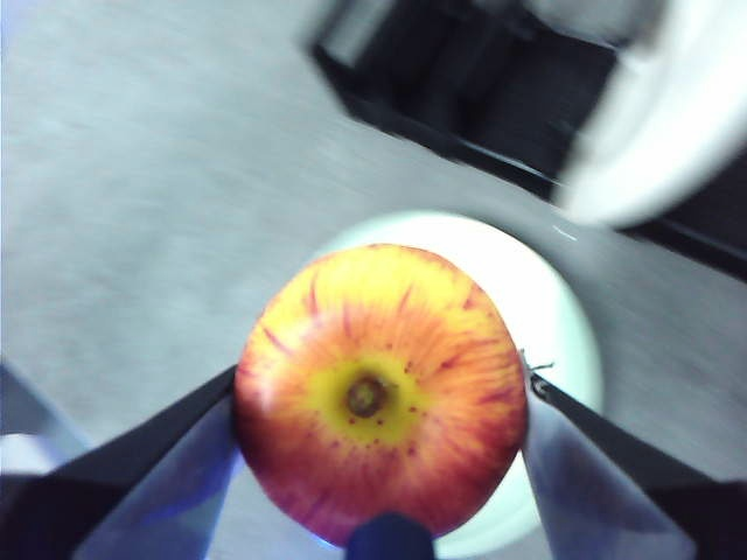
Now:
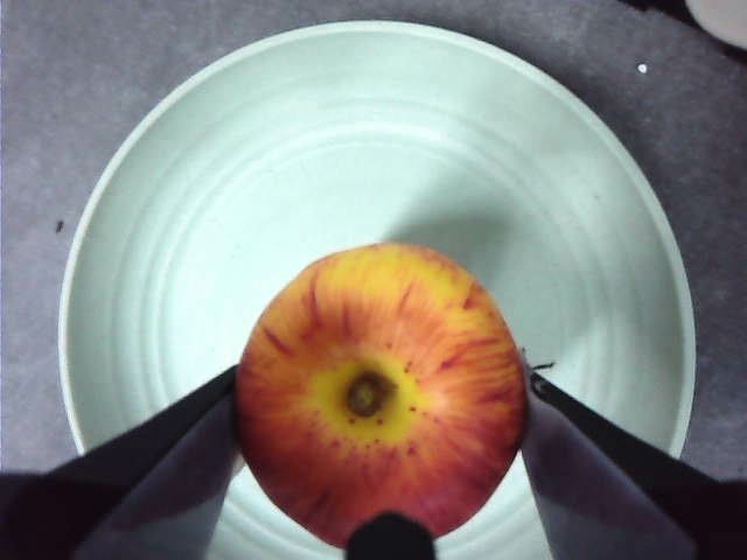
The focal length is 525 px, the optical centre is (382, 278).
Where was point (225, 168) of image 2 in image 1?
hidden
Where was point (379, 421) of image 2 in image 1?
moved
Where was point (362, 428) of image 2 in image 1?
moved
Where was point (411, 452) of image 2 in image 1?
moved
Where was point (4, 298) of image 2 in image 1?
[225, 355]
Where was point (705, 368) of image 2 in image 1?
[604, 381]
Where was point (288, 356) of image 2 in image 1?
moved
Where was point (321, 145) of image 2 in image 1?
hidden
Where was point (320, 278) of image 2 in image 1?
moved
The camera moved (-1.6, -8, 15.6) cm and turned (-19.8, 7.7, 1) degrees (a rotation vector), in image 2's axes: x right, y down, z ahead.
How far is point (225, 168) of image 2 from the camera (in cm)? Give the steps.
Same point in image 1: hidden, so can't triangulate
Estimated depth: about 18.4 cm
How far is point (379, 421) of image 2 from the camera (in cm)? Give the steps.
Same point in image 1: it moved, so can't triangulate
Estimated depth: about 10.6 cm
